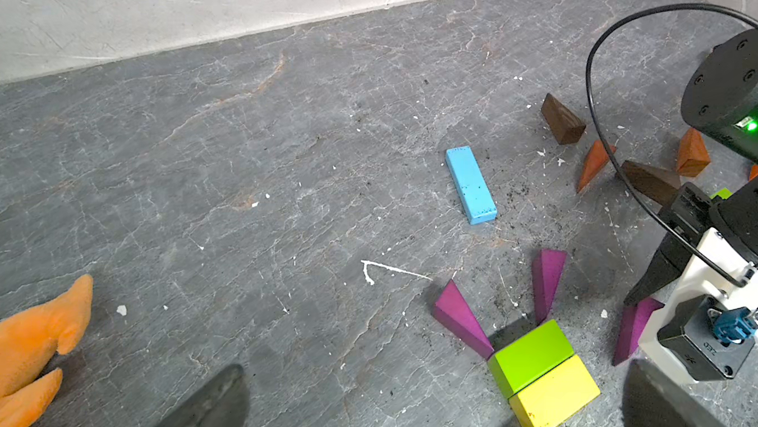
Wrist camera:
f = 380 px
Camera-wise, the blue bar @ (476, 198) or the green brick @ (540, 350), which is closer? Reply in plain English.
Between the green brick @ (540, 350) and the blue bar @ (476, 198), the nearer to the camera turns out to be the green brick.
How long do you think the yellow brick @ (558, 394) is in cm? No need to be exact. Reply in plain English.
The physical length of the yellow brick @ (558, 394) comes to roughly 6cm.
What would a ruler say the green brick @ (540, 350) is, lengthwise in cm? No need to be exact. Reply in plain English.
Along its longest axis, the green brick @ (540, 350) measures 6cm.
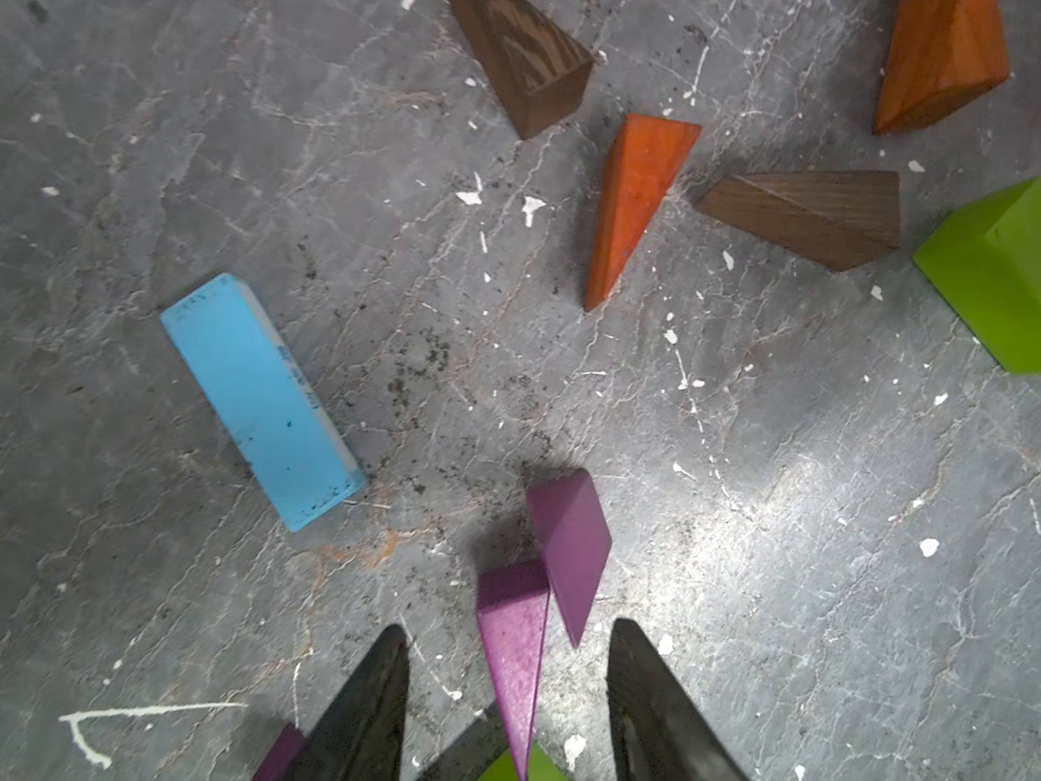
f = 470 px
How long do you think the blue bar @ (219, 325) is in cm? No need to be exact. Reply in plain English.
The physical length of the blue bar @ (219, 325) comes to roughly 9cm.
